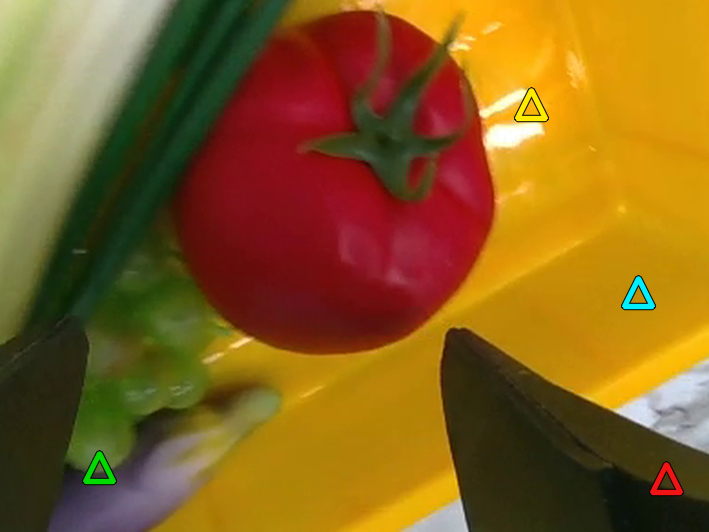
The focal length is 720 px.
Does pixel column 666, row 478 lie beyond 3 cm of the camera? Yes
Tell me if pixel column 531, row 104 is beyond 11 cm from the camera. Yes
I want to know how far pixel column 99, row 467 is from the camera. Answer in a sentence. It's about 19.0 cm away.
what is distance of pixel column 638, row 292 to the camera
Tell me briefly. Depth: 22.8 cm.
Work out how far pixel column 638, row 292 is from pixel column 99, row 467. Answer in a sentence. It's about 16.8 cm.
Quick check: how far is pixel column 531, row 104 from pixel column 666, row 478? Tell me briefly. Around 17.2 cm.
